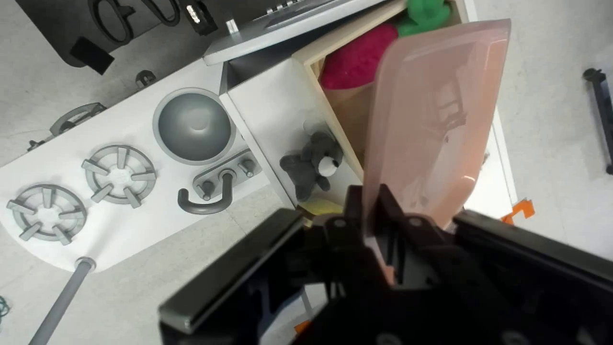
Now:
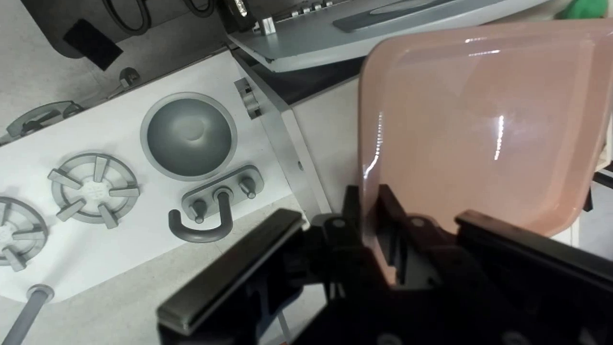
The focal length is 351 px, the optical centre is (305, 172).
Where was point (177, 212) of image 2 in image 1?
[185, 190]
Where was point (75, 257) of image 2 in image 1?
[110, 233]
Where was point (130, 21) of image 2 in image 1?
[117, 34]
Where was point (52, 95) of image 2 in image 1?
[88, 99]
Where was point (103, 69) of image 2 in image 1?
[101, 74]
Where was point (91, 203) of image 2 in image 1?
[118, 187]
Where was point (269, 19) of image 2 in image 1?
[231, 21]
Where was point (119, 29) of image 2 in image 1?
[109, 41]
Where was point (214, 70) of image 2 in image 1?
[209, 68]
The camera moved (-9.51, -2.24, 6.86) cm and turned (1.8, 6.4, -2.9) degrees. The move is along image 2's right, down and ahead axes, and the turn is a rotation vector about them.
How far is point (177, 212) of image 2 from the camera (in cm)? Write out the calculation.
In image 1: (185, 190)
Lens distortion: small
Corrected for the turn = (185, 190) rotated by (-1.8, -6.4, 2.9) degrees = (138, 195)
Parallax in x = 138 - 177 = -39 px
Pixels from centre = 138 - 305 = -167 px
Depth = (focal length × move right - pixels from centre × move ahead) / parallax = (351 × (-9.51) - (-167) × 6.86) / (-39) = (-3338.01 - (-1145.62)) / (-39) = -2192.39 / (-39) = 56.2 cm
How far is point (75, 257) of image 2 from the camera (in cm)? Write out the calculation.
In image 1: (110, 233)
Lens distortion: small
Corrected for the turn = (110, 233) rotated by (-1.8, -6.4, 2.9) degrees = (50, 238)
Parallax in x = 50 - 75 = -25 px
Pixels from centre = 50 - 305 = -255 px
Depth = (focal length × move right - pixels from centre × move ahead) / parallax = (351 × (-9.51) - (-255) × 6.86) / (-25) = (-3338.01 - (-1749.3)) / (-25) = -1588.71 / (-25) = 63.5 cm
